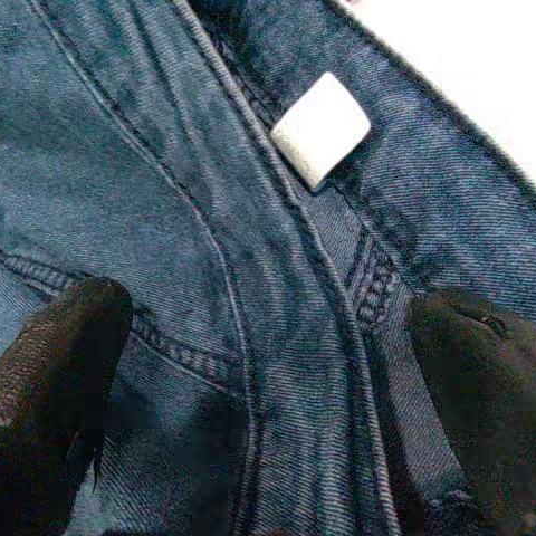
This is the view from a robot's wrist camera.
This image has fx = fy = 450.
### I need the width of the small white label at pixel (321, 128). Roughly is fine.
20 mm

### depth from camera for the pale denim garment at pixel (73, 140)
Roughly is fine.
125 mm

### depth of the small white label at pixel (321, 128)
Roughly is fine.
104 mm

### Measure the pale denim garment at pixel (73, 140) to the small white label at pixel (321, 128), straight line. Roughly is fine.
68 mm

